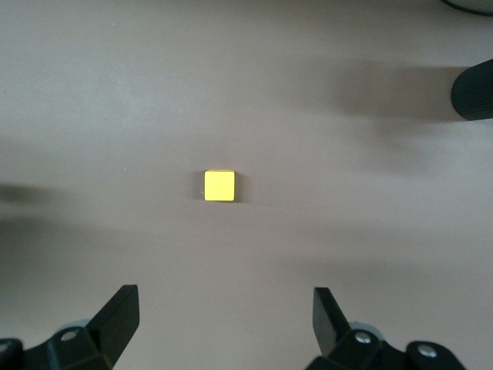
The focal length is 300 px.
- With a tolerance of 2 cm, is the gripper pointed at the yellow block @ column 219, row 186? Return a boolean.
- false
